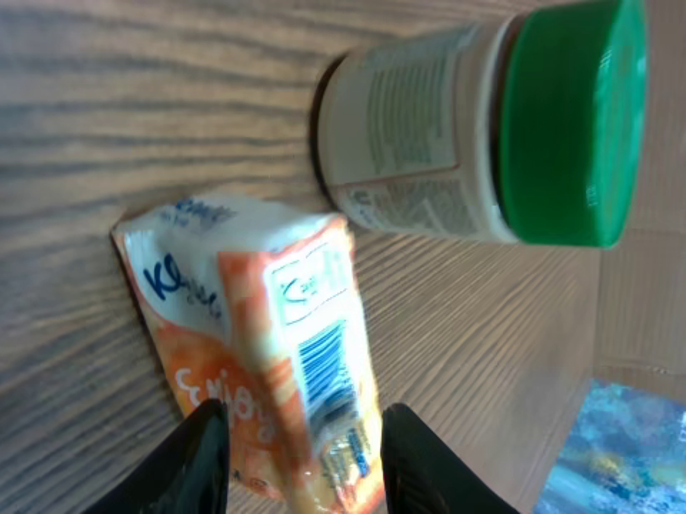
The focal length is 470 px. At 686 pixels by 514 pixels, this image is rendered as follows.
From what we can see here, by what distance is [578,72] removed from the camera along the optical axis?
0.353 ft

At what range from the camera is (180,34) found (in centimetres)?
11.3

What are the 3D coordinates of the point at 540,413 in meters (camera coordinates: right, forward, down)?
(0.186, 0.450, 0.148)

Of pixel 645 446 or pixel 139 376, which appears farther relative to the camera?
pixel 645 446

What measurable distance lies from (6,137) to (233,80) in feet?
0.199

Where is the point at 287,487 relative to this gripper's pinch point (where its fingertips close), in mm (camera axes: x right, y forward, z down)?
(-4, 0, 13)

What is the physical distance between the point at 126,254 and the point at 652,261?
0.626 m

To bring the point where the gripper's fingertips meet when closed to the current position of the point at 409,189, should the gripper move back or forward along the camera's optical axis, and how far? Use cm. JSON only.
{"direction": "forward", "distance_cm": 4.4}

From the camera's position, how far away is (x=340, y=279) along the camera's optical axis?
0.292 feet

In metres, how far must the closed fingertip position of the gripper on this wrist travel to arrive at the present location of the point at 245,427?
0.014

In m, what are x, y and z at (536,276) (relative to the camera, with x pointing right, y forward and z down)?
(0.158, 0.391, 0.016)

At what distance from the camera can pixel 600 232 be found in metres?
0.122

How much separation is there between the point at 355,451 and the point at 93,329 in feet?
0.212

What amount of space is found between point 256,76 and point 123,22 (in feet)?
0.134

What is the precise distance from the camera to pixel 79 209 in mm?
97

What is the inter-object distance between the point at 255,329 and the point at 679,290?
0.636 m

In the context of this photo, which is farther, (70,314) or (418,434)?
(70,314)

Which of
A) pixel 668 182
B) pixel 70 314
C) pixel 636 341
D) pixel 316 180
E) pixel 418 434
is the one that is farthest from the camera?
pixel 636 341

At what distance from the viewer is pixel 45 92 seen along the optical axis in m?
0.089

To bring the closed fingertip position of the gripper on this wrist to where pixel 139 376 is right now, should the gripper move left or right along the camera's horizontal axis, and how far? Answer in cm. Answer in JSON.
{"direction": "left", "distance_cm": 4.4}

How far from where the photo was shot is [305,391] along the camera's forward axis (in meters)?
0.087

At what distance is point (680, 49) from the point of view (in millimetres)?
488

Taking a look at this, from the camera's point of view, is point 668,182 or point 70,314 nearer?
point 70,314

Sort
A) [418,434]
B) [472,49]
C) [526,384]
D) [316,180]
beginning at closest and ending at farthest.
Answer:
1. [418,434]
2. [472,49]
3. [316,180]
4. [526,384]

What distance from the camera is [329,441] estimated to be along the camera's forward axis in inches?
3.63

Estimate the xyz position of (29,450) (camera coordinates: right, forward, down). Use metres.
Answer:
(-0.067, 0.094, 0.041)

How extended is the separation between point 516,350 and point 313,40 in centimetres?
29.7
